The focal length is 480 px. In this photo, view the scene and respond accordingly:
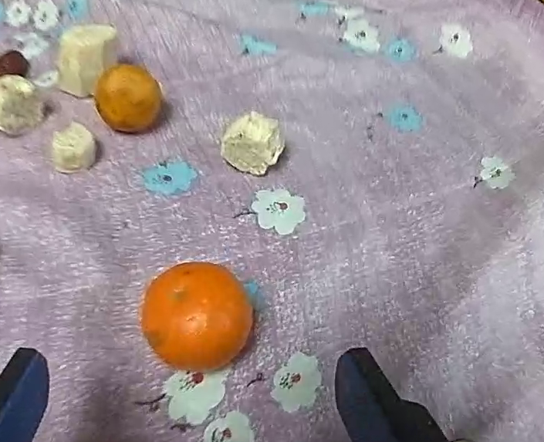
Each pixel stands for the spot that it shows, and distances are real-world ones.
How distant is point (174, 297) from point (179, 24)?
0.19 m

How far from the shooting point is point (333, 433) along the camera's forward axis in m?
0.14

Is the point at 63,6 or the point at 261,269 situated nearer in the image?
the point at 261,269

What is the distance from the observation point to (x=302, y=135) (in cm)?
22.2

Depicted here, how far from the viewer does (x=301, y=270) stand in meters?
0.17

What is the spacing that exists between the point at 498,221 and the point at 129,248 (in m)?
0.15

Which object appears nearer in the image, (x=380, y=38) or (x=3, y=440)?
(x=3, y=440)

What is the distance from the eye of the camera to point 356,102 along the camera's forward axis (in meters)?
0.24

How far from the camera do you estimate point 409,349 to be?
155 mm

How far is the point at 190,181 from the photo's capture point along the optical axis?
0.651ft

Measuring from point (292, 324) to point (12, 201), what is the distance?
0.13 meters

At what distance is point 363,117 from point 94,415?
18.4 centimetres

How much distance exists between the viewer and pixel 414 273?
0.18 meters

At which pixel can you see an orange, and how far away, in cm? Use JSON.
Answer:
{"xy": [195, 315], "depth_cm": 13.1}

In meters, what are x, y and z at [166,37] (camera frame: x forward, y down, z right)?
(0.262, -0.109, -0.059)

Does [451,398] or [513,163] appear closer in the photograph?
[451,398]

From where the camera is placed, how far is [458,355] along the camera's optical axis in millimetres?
154

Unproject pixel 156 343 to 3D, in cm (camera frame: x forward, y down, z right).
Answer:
(13.4, 3.6, -3.4)
